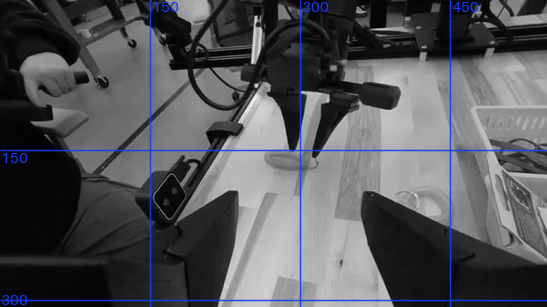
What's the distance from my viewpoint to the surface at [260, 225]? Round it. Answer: ~0.31 metres
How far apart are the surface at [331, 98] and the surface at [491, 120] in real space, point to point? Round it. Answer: ~0.19 metres
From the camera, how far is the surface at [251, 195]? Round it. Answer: ~0.35 metres
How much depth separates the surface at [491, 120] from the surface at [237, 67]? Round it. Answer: ~0.37 metres
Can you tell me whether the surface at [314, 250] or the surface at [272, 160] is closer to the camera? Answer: The surface at [314, 250]
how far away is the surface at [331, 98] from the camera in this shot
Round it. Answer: ~0.30 metres
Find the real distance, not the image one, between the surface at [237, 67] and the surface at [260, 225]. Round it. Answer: ~0.48 metres
